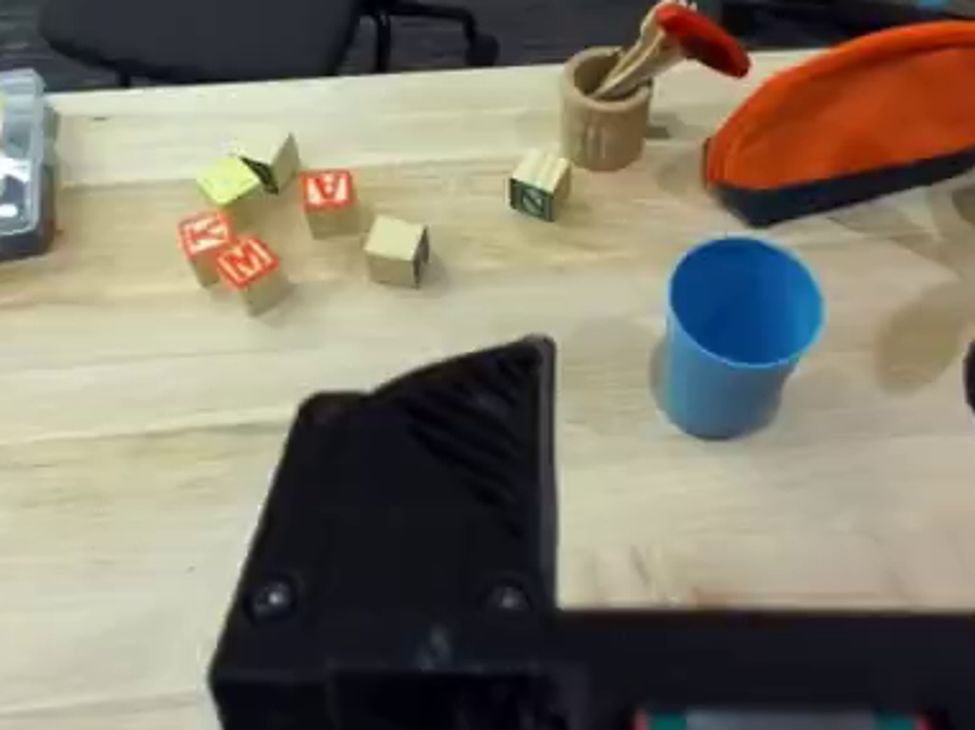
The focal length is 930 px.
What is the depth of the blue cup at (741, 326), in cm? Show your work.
Real size ~ 11.0 cm
Opposite edges: (724, 436), (756, 237)
Size in pixels = sqrt((756 - 724)**2 + (436 - 237)**2) = 202 px
Depth = focal length * real size / size in pixels = 930 * 11.0 / 202 = 50.6 cm
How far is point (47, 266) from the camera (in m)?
0.573
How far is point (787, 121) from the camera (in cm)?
56.6
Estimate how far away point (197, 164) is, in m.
0.623
